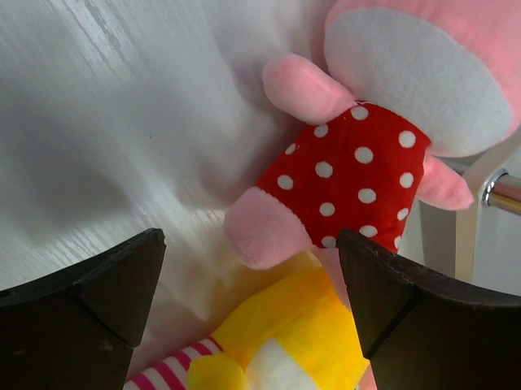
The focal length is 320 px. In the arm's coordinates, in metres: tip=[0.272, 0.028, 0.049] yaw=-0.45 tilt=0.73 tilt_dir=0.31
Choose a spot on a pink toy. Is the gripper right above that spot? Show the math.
Pink toy: pixel (422, 85)
Going straight down, the gripper lands at: (240, 225)
Error right in the image ≈ 0.071 m
Error up in the image ≈ 0.065 m
Image right, in the arm's axes = (cos(yaw), sin(yaw)) = (cos(-0.45), sin(-0.45)) = (0.900, -0.435)
Image up, in the arm's axes = (-sin(yaw), cos(yaw)) = (0.435, 0.900)
Move = error right × image right + error up × image up = 0.071 × (0.900, -0.435) + 0.065 × (0.435, 0.900) = (0.092, 0.028) m
New position = tip + move = (0.272, 0.028) + (0.092, 0.028) = (0.364, 0.056) m
Length of the move = √(0.092² + 0.028²) = 0.096 m
Lined up (within 0.02 m)? 0.096 ≥ 0.02, so no
